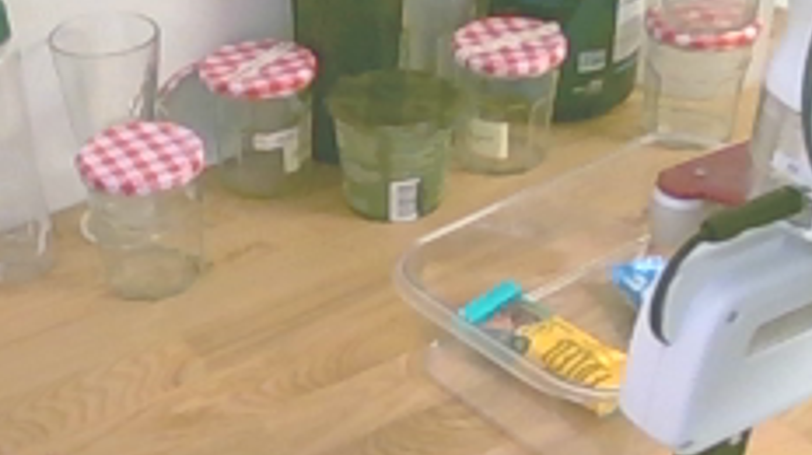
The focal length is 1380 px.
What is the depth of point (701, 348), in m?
0.499
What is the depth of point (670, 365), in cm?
51.0
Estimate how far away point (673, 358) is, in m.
0.509
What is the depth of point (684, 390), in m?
0.508
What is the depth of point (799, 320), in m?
0.526
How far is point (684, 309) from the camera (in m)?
0.501
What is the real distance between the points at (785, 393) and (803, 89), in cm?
12.2
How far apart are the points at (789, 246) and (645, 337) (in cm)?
6.1
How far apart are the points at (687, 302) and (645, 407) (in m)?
0.048
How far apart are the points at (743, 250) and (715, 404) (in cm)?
5.9
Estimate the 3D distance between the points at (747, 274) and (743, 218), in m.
0.021
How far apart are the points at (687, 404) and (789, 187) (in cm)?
8.8
